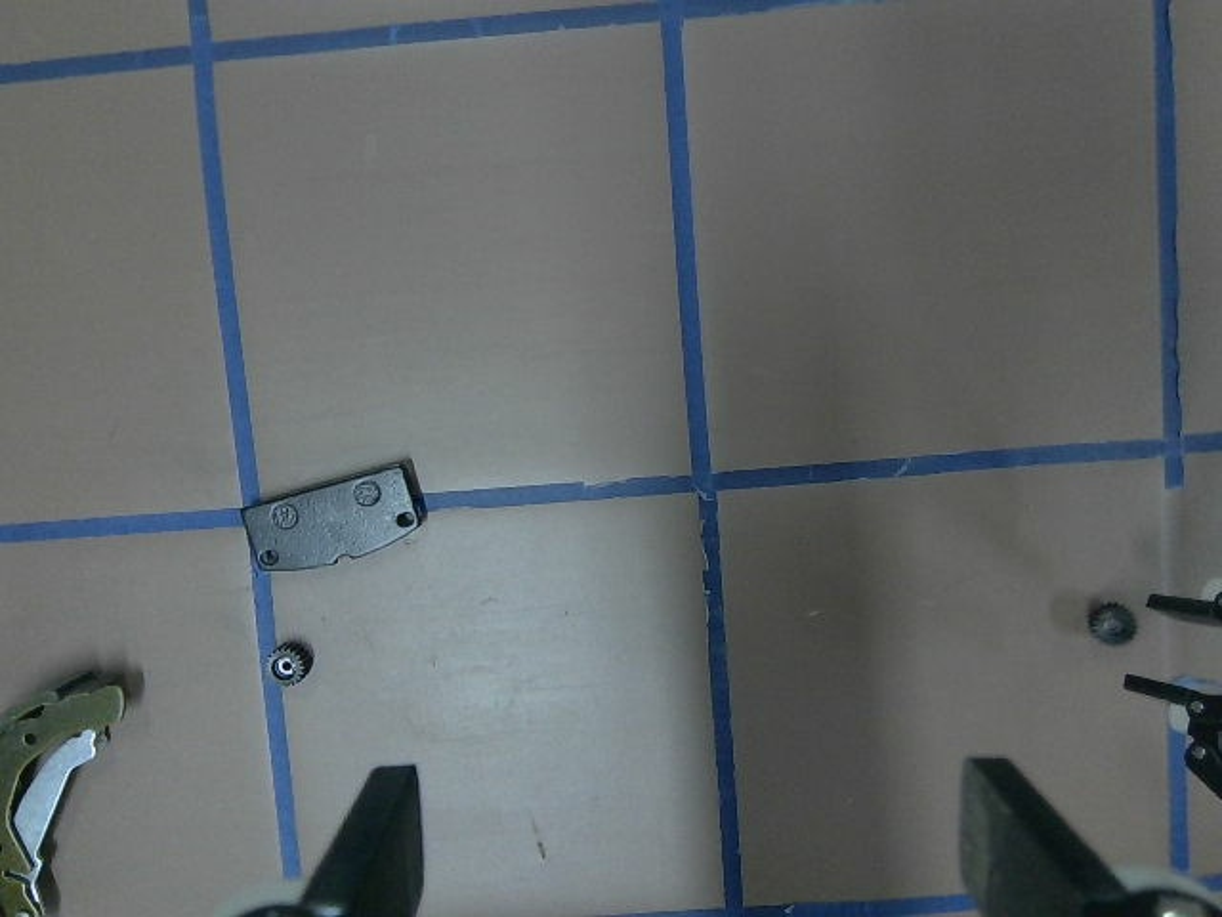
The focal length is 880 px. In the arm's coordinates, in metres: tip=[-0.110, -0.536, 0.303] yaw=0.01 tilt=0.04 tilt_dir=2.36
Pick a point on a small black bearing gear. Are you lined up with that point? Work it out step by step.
Small black bearing gear: pixel (291, 660)
Where the gripper would land: (656, 526)
Gap right in the image ~ -0.193 m
Gap up in the image ~ -0.068 m
Image right, in the arm's axes = (cos(yaw), sin(yaw)) = (cos(0.01), sin(0.01)) = (1.000, 0.010)
Image up, in the arm's axes = (-sin(yaw), cos(yaw)) = (-0.010, 1.000)
Move = gap right * image right + gap up * image up = -0.193 * (1.000, 0.010) + (-0.068) * (-0.010, 1.000) = (-0.192, -0.070) m
Target = tip + move = (-0.110, -0.536) + (-0.192, -0.070) = (-0.302, -0.606) m
Distance to move = sqrt((-0.192)**2 + (-0.070)**2) = 0.204 m
Lined up (within 0.02 m)? 0.204 >= 0.02, so no
